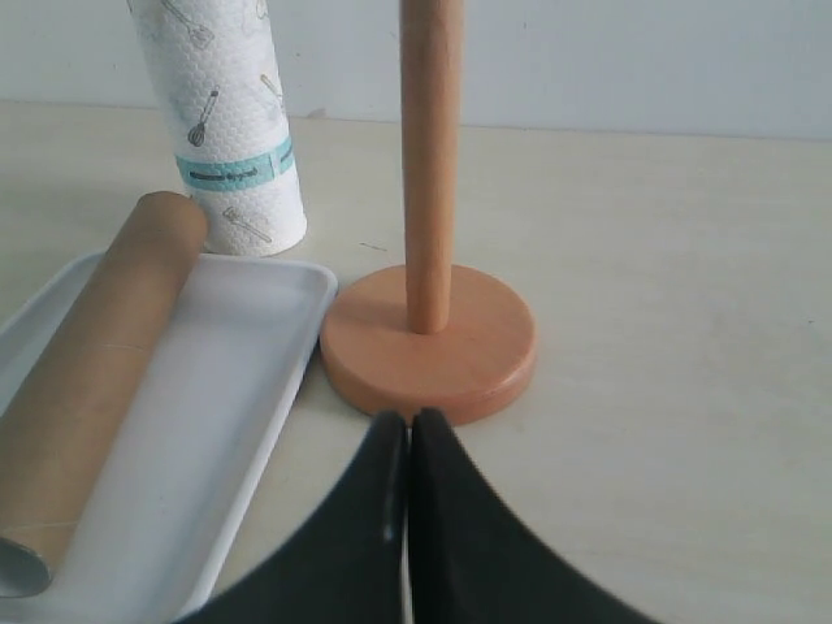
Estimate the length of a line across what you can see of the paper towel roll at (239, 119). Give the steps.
True span ≈ 7.3 cm
Edge pixels: (172, 132), (285, 111)
Span in pixels = √((285 − 172)² + (132 − 111)²) = 115 px
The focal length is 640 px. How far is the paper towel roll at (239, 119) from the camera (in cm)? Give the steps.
Distance = focal length × true span / span in pixels = 640 × 7.3 / 115 = 40.6 cm
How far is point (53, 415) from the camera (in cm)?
29.0
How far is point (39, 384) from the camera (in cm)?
30.2
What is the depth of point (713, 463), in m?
0.317
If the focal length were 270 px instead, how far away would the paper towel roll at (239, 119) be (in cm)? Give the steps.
Distance = focal length × true span / span in pixels = 270 × 7.3 / 115 = 17.1 cm
